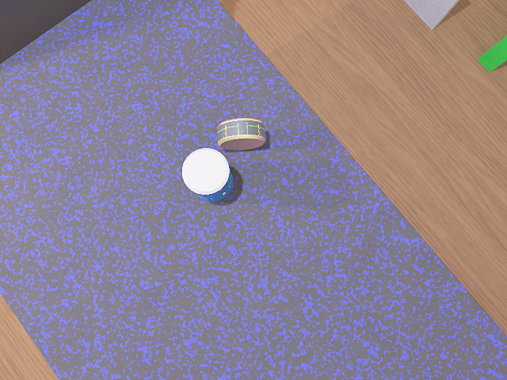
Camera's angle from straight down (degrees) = 8
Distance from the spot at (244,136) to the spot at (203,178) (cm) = 10
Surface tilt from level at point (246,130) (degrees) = 14
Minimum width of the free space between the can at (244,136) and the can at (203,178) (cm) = 2
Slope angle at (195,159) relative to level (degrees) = 1
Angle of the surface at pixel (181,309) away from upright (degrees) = 90
